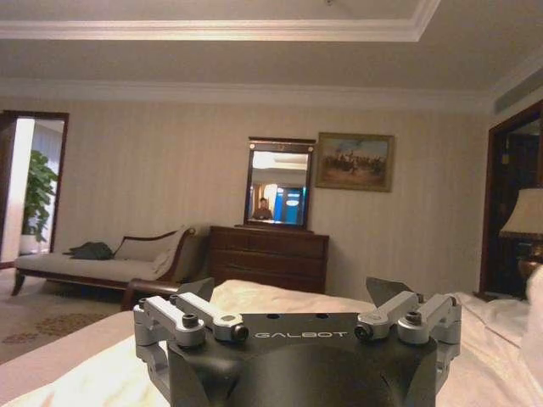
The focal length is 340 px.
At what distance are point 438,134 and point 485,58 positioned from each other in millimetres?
824

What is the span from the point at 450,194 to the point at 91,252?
147.04 inches

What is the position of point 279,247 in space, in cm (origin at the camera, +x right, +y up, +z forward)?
(6.3, -37.2, 309.4)

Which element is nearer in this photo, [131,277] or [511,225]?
[511,225]

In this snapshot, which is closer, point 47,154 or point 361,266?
point 361,266

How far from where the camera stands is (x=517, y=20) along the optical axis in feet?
7.43

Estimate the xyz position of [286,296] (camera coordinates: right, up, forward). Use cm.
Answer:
(6.0, -39.7, 148.0)

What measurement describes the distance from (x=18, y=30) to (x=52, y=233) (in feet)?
6.89

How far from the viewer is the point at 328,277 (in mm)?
3457

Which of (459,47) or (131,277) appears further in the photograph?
(131,277)

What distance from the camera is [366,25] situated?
8.446 ft

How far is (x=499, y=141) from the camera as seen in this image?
3162 millimetres

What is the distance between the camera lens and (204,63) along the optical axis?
3.20 m

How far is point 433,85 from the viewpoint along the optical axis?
10.790ft

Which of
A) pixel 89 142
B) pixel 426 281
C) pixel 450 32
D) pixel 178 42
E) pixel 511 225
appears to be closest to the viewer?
pixel 511 225

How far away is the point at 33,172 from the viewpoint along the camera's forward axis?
4.51 meters

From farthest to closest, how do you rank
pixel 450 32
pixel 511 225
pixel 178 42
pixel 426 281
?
pixel 426 281, pixel 178 42, pixel 450 32, pixel 511 225

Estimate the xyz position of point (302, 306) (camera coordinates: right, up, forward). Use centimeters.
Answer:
(12.0, -40.1, 134.4)

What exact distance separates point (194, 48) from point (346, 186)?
1959 mm

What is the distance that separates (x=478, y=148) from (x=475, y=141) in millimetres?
84

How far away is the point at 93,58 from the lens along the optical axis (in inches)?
128.90

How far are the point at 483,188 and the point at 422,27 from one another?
5.718 ft

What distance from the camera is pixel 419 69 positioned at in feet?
9.88
